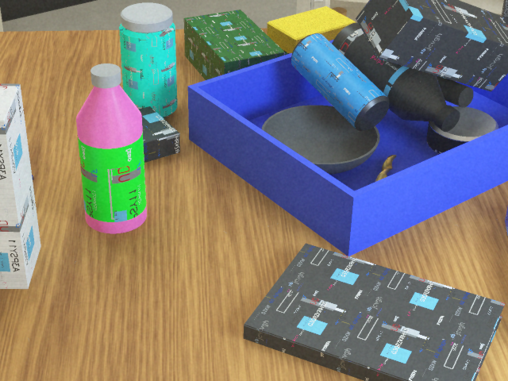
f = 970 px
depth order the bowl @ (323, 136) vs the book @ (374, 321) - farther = The bowl.
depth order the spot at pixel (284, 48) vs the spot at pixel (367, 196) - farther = The spot at pixel (284, 48).
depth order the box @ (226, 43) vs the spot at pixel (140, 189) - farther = The box @ (226, 43).
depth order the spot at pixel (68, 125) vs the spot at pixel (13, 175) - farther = The spot at pixel (68, 125).
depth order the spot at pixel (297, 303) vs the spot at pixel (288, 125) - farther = The spot at pixel (288, 125).
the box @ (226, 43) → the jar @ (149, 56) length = 15cm.
